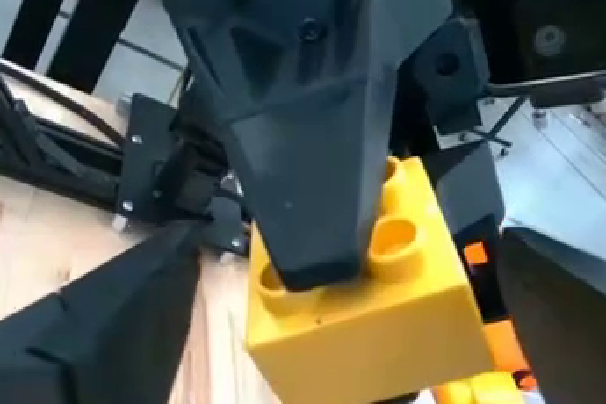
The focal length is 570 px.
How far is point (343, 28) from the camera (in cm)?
11.1
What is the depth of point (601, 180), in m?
4.879
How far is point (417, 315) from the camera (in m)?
0.074
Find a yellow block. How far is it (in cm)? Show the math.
Pixel: (360, 341)
Opposite edges: (249, 330), (458, 258)
Span in the image = √((458 - 249)² + (330 - 258)²) = 221 px
Physical span ≈ 3.0 cm
Distance from the camera = focal length · physical span / span in the image = 570 · 3.0 / 221 = 7.7 cm
